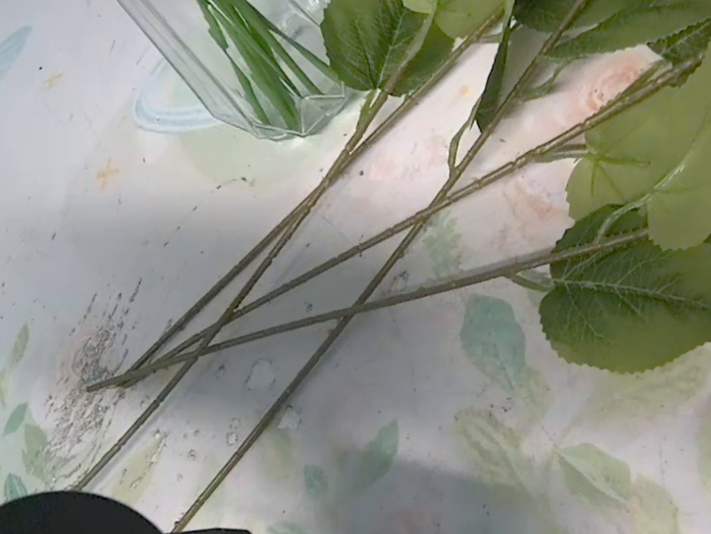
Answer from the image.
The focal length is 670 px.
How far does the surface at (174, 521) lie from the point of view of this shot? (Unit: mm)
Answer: 400 mm
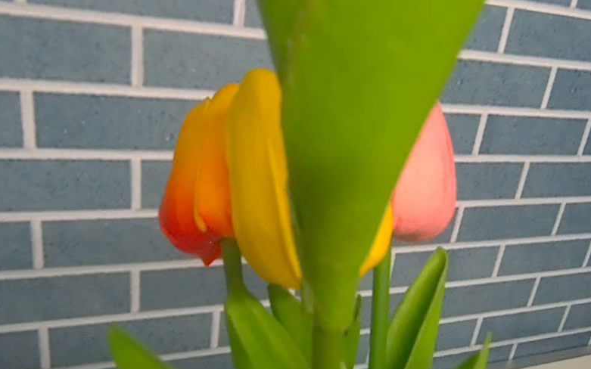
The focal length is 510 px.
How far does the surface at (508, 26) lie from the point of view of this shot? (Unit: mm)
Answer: 391 mm
